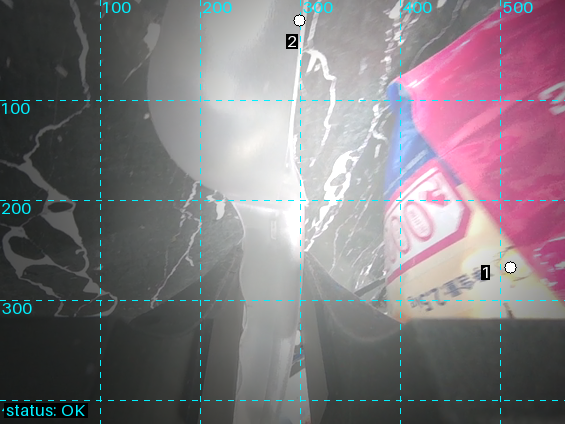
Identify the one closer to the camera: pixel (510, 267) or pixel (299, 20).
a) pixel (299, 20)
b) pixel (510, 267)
a) pixel (299, 20)
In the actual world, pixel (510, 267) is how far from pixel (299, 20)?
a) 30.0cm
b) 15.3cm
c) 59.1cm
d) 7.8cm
b) 15.3cm
